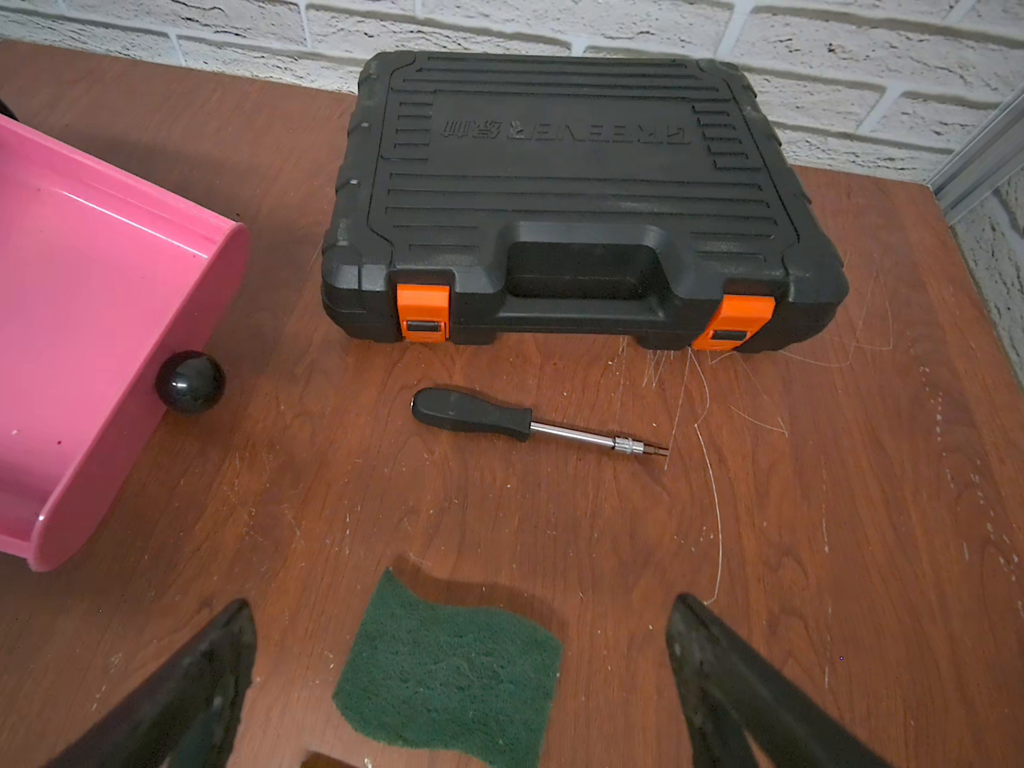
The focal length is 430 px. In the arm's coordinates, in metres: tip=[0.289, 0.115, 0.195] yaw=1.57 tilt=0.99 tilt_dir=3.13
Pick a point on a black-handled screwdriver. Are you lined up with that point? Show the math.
Black-handled screwdriver: at (457, 411)
Spot straight below the gripper: (457, 635)
Error right in the image ≈ -0.003 m
Error up in the image ≈ 0.129 m
Image right, in the arm's axes = (cos(yaw), sin(yaw)) = (cos(1.57), sin(1.57)) = (0.001, 1.000)
Image up, in the arm's axes = (-sin(yaw), cos(yaw)) = (-1.000, 0.001)
Move = error right * image right + error up * image up = -0.003 * (0.001, 1.000) + 0.129 * (-1.000, 0.001) = (-0.129, -0.003) m
Goal = tip + move = (0.289, 0.115) + (-0.129, -0.003) = (0.160, 0.112) m
Distance to move = sqrt((-0.129)^2 + (-0.003)^2) = 0.129 m
Lined up (within 0.02 m)? 0.129 >= 0.02, so no
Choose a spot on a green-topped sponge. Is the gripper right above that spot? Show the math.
Green-topped sponge: at (448, 678)
Spot straight below the gripper: (457, 635)
Error right in the image ≈ -0.004 m
Error up in the image ≈ -0.018 m
Image right, in the arm's axes = (cos(yaw), sin(yaw)) = (cos(1.57), sin(1.57)) = (0.001, 1.000)
Image up, in the arm's axes = (-sin(yaw), cos(yaw)) = (-1.000, 0.001)
Move = error right * image right + error up * image up = -0.004 * (0.001, 1.000) + (-0.018) * (-1.000, 0.001) = (0.018, -0.004) m
Goal = tip + move = (0.289, 0.115) + (0.018, -0.004) = (0.307, 0.111) m
Distance to move = sqrt(0.018^2 + (-0.004)^2) = 0.018 m
Lined up (within 0.02 m)? 0.018 < 0.02, so yes
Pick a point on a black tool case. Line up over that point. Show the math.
Black tool case: at (585, 190)
Spot straight below the gripper: (457, 635)
Error right in the image ≈ 0.089 m
Error up in the image ≈ 0.270 m
Image right, in the arm's axes = (cos(yaw), sin(yaw)) = (cos(1.57), sin(1.57)) = (0.001, 1.000)
Image up, in the arm's axes = (-sin(yaw), cos(yaw)) = (-1.000, 0.001)
Move = error right * image right + error up * image up = 0.089 * (0.001, 1.000) + 0.270 * (-1.000, 0.001) = (-0.270, 0.089) m
Goal = tip + move = (0.289, 0.115) + (-0.270, 0.089) = (0.019, 0.204) m
Distance to move = sqrt((-0.270)^2 + 0.089^2) = 0.284 m
Lined up already (within 0.02 m)? 0.284 >= 0.02, so no
